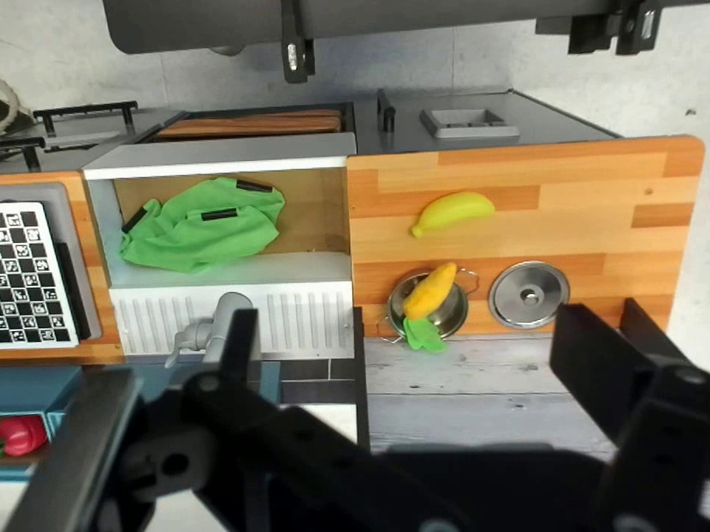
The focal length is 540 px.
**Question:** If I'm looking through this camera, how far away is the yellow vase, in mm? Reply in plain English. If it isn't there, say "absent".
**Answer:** absent

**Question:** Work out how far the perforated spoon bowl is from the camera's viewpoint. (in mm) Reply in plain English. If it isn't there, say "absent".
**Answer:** absent

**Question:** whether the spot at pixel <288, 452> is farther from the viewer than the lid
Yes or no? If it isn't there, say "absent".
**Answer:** no

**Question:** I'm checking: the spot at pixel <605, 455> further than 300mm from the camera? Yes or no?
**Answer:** yes

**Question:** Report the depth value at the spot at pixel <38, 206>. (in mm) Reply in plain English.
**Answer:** The distance between the lens and the spot at pixel <38, 206> is 629mm.

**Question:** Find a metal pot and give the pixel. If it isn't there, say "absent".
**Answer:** <454, 310>

